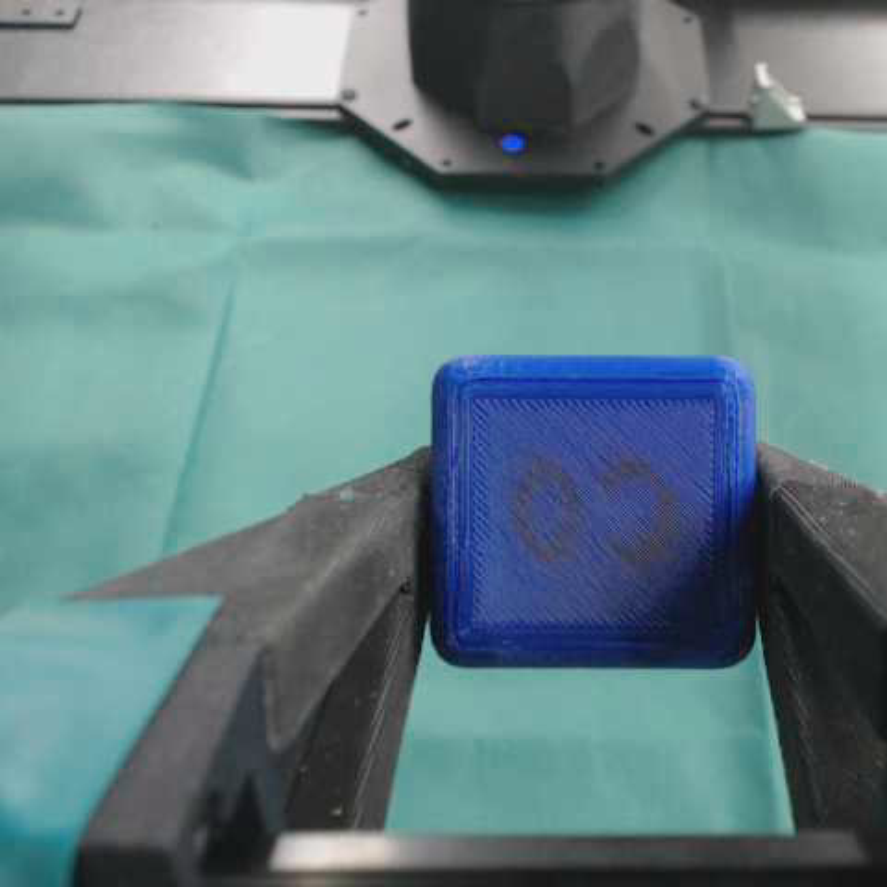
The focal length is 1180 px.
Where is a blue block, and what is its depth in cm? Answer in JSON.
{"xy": [594, 479], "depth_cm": 15.1}
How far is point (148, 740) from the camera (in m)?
0.09
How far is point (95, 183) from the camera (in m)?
0.59
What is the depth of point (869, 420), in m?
0.53
